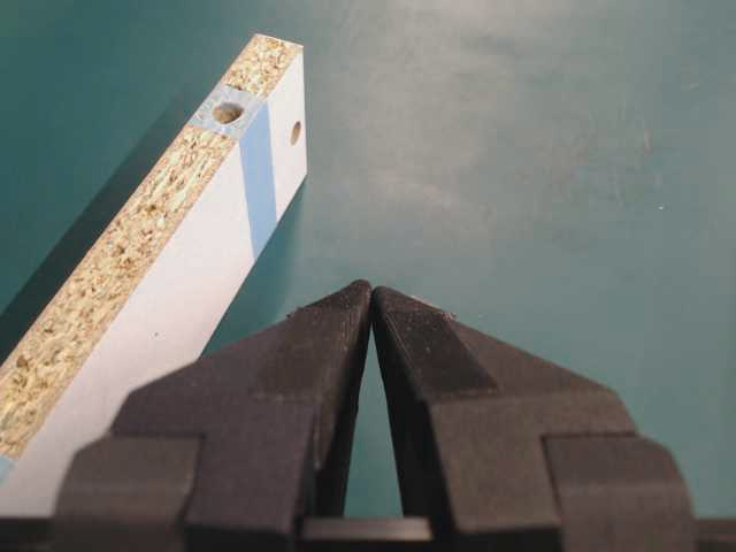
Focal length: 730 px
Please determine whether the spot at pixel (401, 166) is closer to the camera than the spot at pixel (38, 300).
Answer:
No.
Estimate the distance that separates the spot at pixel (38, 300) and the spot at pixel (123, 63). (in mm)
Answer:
Around 104 mm, point to point.
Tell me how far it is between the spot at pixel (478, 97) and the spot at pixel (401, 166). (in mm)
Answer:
About 48 mm.
